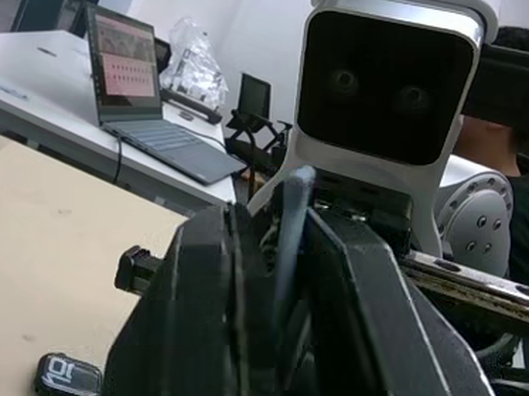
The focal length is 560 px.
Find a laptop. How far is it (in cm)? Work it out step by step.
Location: (120, 41)
Edges: (88, 19), (196, 180)
Apparent span = √((196 − 88)² + (180 − 19)²) = 194 px
Physical span ≈ 37.5 cm
Distance from the camera = focal length × physical span / apparent span = 560 × 37.5 / 194 = 108.2 cm
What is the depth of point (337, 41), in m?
0.14
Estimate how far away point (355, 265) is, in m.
0.07
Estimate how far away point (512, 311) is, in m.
0.13
